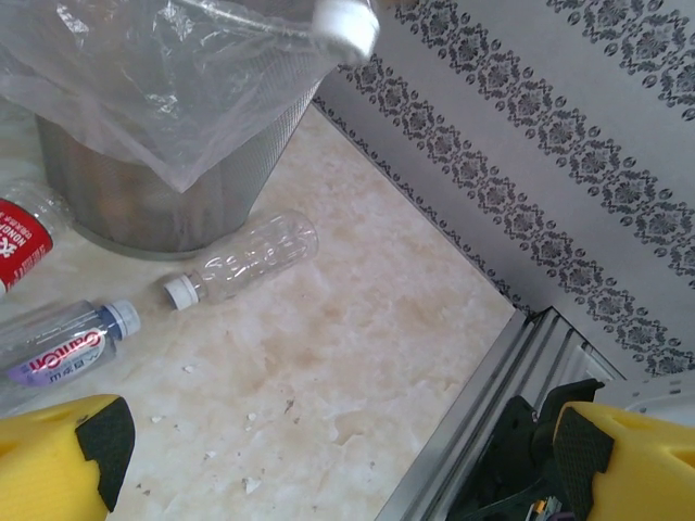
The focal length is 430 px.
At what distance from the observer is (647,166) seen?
1.770 ft

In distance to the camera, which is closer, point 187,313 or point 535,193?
point 187,313

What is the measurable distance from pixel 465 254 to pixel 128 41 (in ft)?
2.110

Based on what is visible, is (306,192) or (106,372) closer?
(106,372)

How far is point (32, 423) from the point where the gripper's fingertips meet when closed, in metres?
0.059

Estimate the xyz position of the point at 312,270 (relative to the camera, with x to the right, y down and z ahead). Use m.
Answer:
(-0.034, 0.008, 0.524)

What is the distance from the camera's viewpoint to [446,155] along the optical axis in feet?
2.309

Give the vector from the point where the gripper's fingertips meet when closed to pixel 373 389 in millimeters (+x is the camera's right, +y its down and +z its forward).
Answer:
(35, 102, 372)

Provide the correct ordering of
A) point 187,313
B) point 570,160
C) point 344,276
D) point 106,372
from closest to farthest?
point 106,372
point 187,313
point 344,276
point 570,160

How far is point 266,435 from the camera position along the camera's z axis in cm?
39.0

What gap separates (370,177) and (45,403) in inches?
20.31

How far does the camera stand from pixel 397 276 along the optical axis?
1.913ft

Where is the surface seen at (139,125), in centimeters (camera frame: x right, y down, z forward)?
(-11.5, -7.9, 24.2)

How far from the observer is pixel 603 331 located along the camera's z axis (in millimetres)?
661

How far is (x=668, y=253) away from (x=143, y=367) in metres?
0.650

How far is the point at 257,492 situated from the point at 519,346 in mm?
427

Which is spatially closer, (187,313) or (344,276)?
(187,313)

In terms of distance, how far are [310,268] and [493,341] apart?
279 millimetres

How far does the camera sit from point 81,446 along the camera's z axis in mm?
77

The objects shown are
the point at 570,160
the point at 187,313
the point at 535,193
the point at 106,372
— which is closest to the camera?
the point at 106,372

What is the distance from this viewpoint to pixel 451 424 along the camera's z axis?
0.485m

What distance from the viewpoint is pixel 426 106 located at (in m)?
0.691

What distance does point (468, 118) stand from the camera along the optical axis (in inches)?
25.88

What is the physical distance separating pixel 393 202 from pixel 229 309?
0.337 m

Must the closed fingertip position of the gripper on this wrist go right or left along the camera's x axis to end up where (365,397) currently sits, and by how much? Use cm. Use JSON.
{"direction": "right", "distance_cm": 2.6}

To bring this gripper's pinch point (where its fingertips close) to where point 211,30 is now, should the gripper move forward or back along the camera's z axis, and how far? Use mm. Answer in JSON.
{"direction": "forward", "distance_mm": 131}

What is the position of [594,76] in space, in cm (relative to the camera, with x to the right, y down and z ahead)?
(32.3, -23.8, 53.6)
